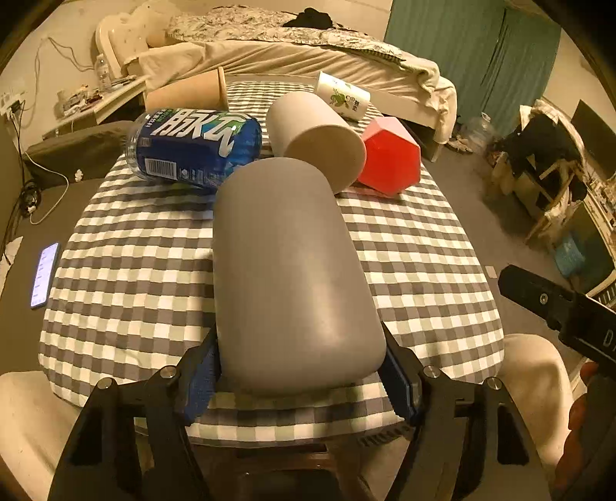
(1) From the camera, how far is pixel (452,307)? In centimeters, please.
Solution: The camera is 15.4 cm from pixel (452,307).
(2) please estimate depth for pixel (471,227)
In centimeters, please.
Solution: 104.1 cm.
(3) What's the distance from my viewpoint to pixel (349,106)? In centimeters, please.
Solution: Looks like 28.3 cm.
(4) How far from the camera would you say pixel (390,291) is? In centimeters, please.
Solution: Its depth is about 15.6 cm.
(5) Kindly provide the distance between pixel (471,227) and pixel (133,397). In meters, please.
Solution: roughly 1.428 m
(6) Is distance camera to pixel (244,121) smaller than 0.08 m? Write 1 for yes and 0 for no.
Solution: 0
